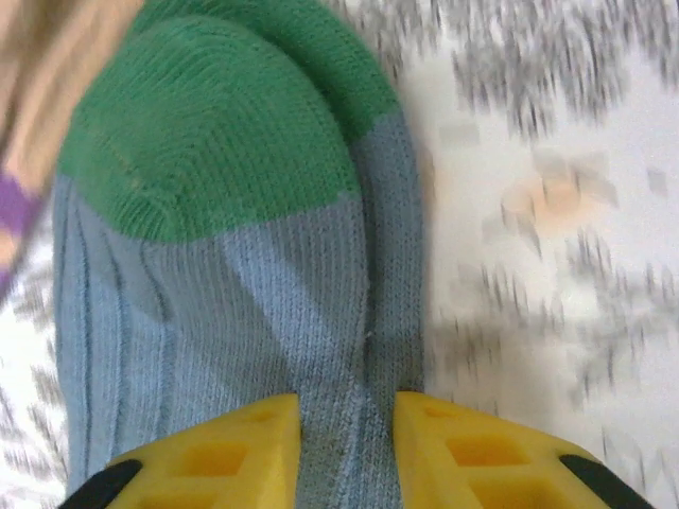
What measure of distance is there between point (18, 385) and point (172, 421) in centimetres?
5.9

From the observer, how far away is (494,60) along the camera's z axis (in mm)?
83

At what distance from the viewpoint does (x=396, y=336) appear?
87 millimetres

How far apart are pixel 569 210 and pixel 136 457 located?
0.090m

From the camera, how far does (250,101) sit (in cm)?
8.3

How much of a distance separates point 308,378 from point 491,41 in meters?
0.079

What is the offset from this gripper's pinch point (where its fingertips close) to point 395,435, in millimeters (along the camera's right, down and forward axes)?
(11, 5, 0)

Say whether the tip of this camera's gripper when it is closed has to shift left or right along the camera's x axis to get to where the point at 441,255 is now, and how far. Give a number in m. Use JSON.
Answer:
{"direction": "right", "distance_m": 0.020}

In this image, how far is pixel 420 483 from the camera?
68 mm

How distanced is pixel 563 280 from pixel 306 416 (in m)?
0.061

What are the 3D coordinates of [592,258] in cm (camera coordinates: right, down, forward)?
(5.0, 0.1, 8.3)

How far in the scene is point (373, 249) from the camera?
86mm

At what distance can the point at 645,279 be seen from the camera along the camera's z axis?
81 millimetres

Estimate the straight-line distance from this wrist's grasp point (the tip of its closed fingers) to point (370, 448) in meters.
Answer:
0.009

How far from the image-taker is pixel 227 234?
0.087 metres

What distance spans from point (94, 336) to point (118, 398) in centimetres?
1.6

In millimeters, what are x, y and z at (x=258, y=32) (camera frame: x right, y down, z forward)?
(-18, -46, 86)

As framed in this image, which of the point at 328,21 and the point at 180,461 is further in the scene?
the point at 328,21

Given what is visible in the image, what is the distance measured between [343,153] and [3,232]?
9.6 centimetres

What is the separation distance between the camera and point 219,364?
0.304 feet

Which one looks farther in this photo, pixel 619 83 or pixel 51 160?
pixel 51 160

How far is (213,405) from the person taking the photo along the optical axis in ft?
0.308

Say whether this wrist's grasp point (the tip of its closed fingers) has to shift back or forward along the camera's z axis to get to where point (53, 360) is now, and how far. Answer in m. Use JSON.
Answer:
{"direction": "forward", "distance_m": 0.022}

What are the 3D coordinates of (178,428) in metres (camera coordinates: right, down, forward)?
(-0.039, 0.041, 0.097)
